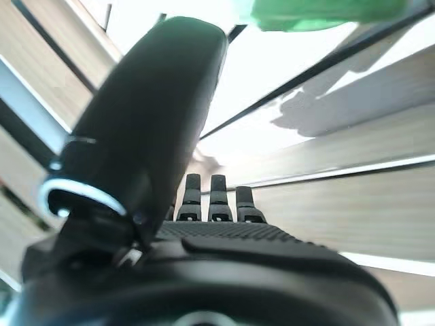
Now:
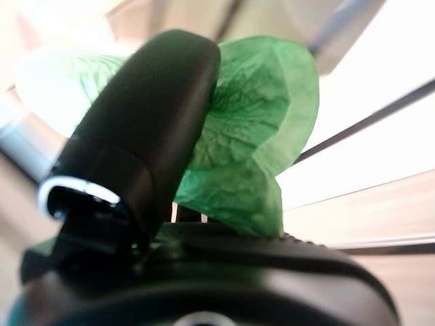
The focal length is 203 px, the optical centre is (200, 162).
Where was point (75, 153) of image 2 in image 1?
on the gripper
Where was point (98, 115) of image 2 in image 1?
on the gripper
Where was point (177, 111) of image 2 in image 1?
on the gripper
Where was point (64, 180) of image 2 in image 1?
on the gripper
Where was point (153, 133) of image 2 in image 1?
on the gripper
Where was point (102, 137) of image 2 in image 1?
on the gripper
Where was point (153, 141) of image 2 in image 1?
on the gripper
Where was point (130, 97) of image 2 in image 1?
on the gripper
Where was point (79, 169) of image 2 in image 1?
on the gripper
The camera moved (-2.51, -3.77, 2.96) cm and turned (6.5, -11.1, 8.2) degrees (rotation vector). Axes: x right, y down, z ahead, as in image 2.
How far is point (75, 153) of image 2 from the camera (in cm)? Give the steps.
Match in image 1: it moves with the camera, so can't triangulate
Depth by eye ≈ 5.0 cm
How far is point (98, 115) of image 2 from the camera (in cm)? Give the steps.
Match in image 1: it moves with the camera, so can't triangulate
Depth by eye ≈ 5.5 cm
